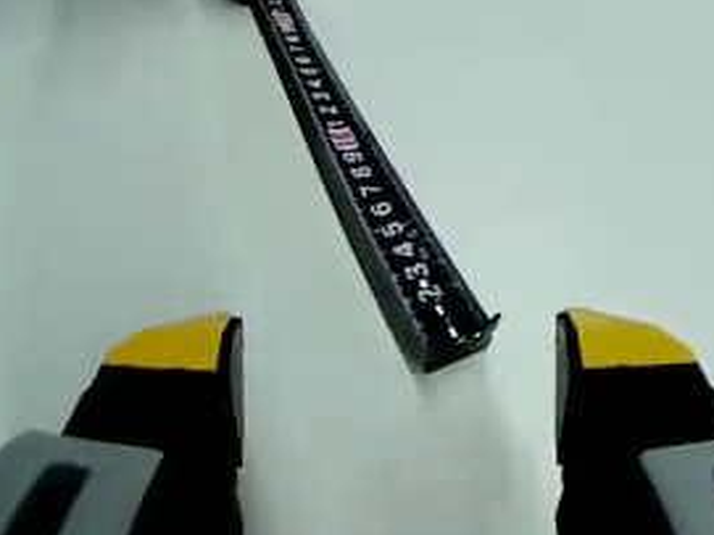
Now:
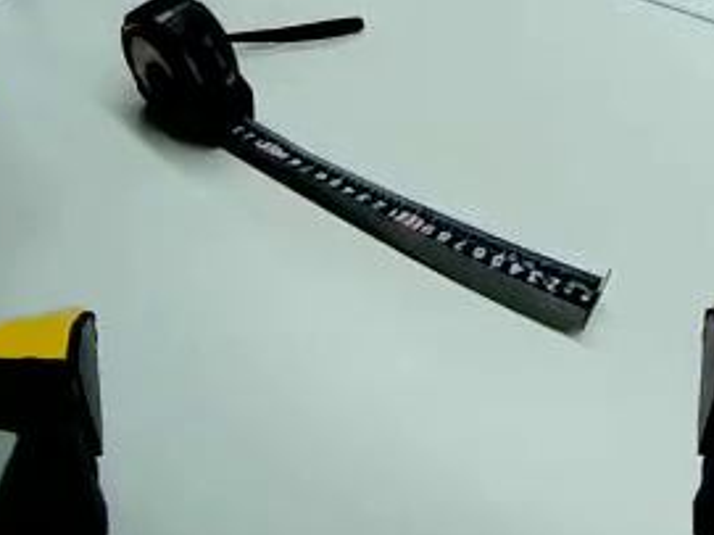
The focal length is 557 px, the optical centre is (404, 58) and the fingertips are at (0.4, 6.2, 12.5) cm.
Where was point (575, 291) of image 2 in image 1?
[446, 319]
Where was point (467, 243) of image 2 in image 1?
[378, 192]
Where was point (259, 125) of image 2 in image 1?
out of view
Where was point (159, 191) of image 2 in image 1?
[171, 31]
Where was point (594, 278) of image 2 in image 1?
[482, 316]
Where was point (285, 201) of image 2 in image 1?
[263, 75]
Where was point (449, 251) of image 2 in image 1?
[350, 190]
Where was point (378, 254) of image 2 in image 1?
[295, 160]
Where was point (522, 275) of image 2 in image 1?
[404, 261]
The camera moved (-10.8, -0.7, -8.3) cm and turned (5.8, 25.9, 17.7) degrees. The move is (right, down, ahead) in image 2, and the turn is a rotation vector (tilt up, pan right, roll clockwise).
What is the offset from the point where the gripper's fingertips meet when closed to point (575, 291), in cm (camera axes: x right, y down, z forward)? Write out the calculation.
In image 1: (446, 319)
Lens distortion: large, but it has little effect on this depth
Without the rotation = (446, 319) rotated by (-5.8, -25.9, -17.7) degrees = (281, 416)
Disparity in x = 281 − 575 = -294 px
Pixels from centre = 281 − 404 = -123 px
Depth = (focal length × move right − pixels from centre × move ahead) / disparity = (557 × (-10.8) − (-123) × (-8.3)) / (-294) = (-6015.6 − 1020.9) / (-294) = -7036.5 / (-294) = 23.9 cm
Right of the camera ≈ 8.1 cm
Down from the camera ≈ 11.1 cm
Offset = (right, down, depth) − fingertips = (8.1, 11.1, 23.9) − (0.4, 6.2, 12.5) = (7.7, 4.9, 11.4) cm
Would the fingertips close on that exact spot? no
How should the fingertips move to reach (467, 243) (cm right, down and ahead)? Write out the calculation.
In image 1: (378, 192)
Lens distortion: small
Without the rotation = (378, 192) rotated by (-5.8, -25.9, -17.7) degrees = (162, 318)
Disparity in x = 162 − 467 = -305 px
Pixels from centre = 162 − 404 = -242 px
Depth = (focal length × move right − pixels from centre × move ahead) / disparity = (557 × (-10.8) − (-242) × (-8.3)) / (-305) = (-6015.6 − 2008.6) / (-305) = -8024.2 / (-305) = 26.3 cm
Right of the camera ≈ 3.1 cm
Down from the camera ≈ 9.2 cm
Offset = (right, down, depth) − fingertips = (3.1, 9.2, 26.3) − (0.4, 6.2, 12.5) = (2.7, 3.0, 13.8) cm
Would the fingertips close on that exact spot? no
